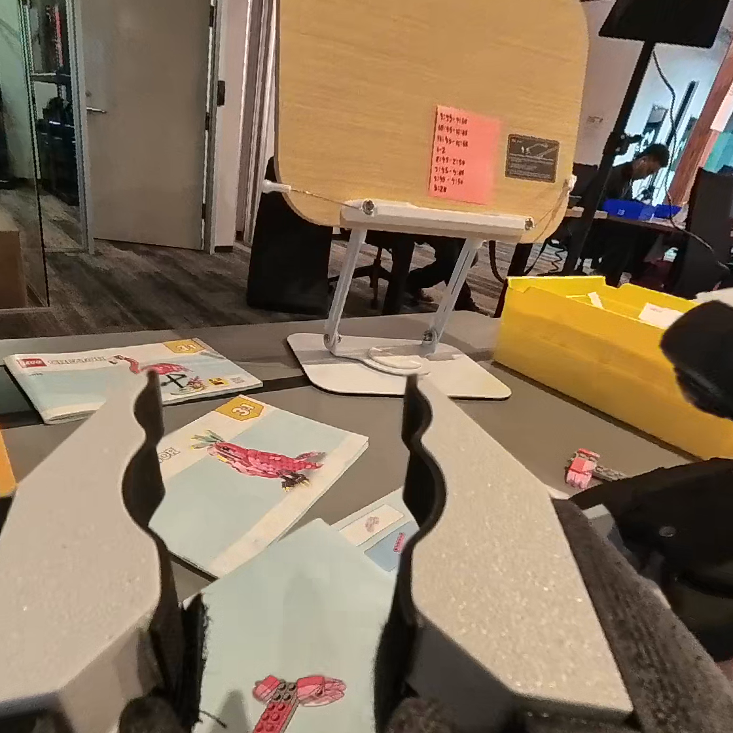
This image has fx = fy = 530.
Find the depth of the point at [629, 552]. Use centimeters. I'd say 24.6 cm.
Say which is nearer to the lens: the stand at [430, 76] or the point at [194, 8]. The stand at [430, 76] sits closer.
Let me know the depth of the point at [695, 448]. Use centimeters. It's roughly 54.2 cm from the lens.
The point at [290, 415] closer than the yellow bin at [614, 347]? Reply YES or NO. YES.
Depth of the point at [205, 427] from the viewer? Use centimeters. Around 40.2 cm.
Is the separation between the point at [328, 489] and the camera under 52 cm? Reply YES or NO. YES.
